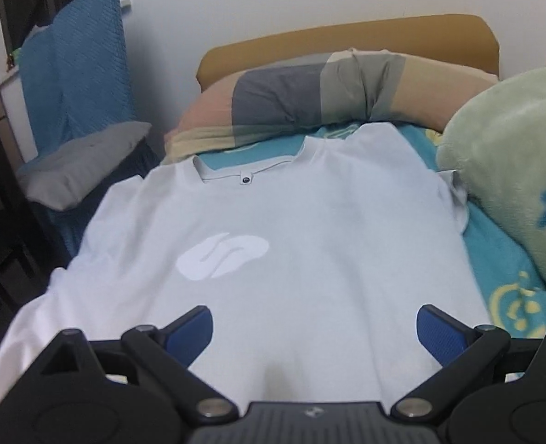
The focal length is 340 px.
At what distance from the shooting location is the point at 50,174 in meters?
0.707

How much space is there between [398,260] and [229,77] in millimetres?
574

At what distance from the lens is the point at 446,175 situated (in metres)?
0.321

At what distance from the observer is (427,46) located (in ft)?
2.398

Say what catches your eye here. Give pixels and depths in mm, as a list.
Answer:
- teal bed sheet [508, 274]: 244 mm
- white T-shirt [310, 265]: 291 mm
- blue-covered chair [75, 95]: 975 mm
- striped pillow [333, 90]: 563 mm

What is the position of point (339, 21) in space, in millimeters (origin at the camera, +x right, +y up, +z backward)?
(178, 585, -860)

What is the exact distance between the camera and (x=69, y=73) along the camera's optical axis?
94.8 centimetres

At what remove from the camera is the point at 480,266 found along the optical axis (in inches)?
10.28

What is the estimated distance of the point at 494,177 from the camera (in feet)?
0.877

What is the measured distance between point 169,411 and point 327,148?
0.429 meters

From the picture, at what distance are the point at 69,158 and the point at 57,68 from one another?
488 millimetres

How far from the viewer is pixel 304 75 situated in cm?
59.0

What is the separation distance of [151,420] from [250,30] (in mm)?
1083

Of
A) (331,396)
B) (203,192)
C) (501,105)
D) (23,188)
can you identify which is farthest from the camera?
(23,188)

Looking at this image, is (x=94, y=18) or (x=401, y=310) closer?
(x=401, y=310)

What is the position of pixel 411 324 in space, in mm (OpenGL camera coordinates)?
(90, -68, -206)

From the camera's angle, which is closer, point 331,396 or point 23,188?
point 331,396

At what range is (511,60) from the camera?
0.760m
